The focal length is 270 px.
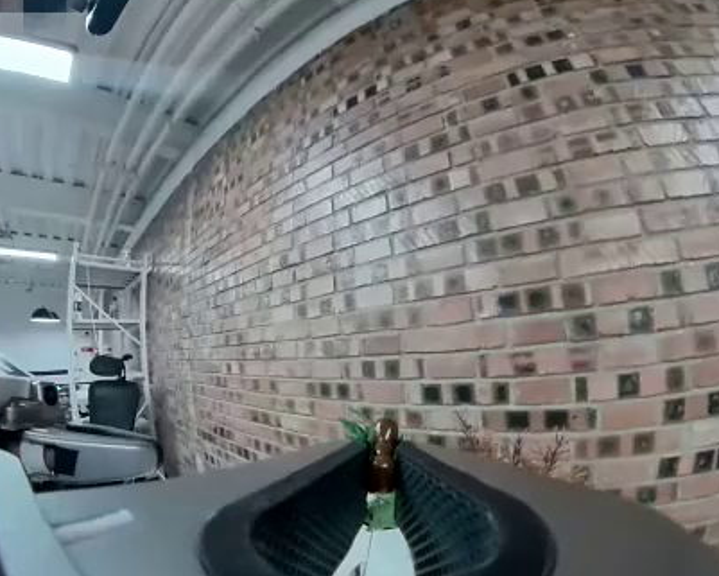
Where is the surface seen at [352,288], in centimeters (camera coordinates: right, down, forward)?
(-2.0, 0.0, 72.6)

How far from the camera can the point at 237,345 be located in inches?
40.95

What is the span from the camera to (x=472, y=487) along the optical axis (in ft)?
0.190

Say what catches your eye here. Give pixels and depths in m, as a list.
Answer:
- spoon [384,449]: 0.097 m

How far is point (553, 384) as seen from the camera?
420mm

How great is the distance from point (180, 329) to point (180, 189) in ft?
3.355

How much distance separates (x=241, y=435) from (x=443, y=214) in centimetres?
111.0

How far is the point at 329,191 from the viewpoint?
82.2 cm

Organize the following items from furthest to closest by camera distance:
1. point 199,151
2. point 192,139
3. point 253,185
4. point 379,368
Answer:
1. point 192,139
2. point 199,151
3. point 253,185
4. point 379,368

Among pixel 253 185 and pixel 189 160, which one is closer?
pixel 253 185

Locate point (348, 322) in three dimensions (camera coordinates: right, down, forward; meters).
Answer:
(-0.030, 0.091, 0.723)

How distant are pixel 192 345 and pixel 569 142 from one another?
1.702 meters

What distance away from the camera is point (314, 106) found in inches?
36.67

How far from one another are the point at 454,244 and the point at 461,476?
22.06 inches

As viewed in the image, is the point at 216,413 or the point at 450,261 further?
the point at 216,413

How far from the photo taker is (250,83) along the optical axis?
4.303ft

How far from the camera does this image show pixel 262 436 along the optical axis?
0.904 metres

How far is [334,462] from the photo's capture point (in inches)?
3.29
